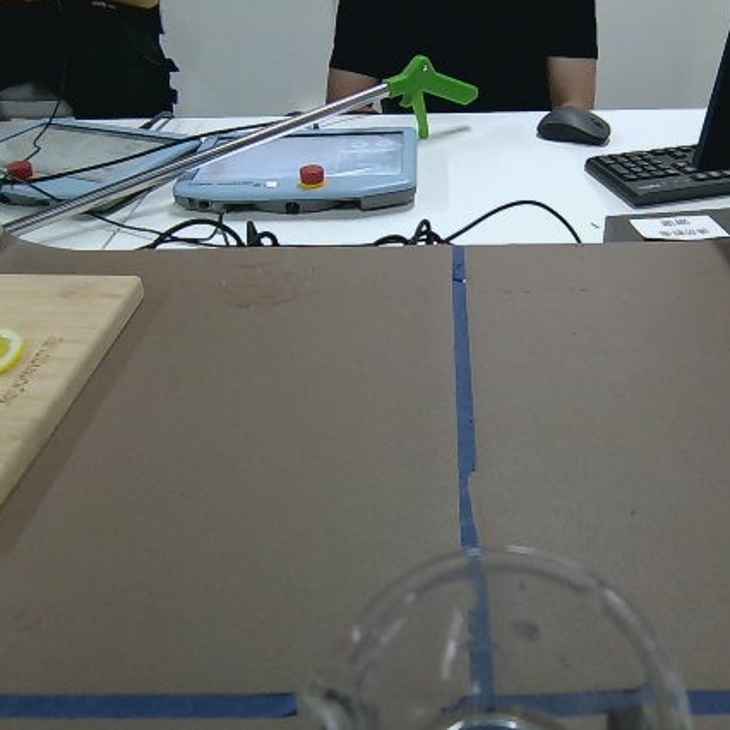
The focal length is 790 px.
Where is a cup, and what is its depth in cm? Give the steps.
Position in the image: (490, 636)
Endpoints: (345, 638), (655, 638)
Span in the image = 655 − 345 = 310 px
True span ≈ 12.9 cm
Distance from the camera = focal length × true span / span in the image = 790 × 12.9 / 310 = 32.9 cm
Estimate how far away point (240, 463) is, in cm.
42.7
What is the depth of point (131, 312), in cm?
55.3
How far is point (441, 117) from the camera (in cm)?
126.1
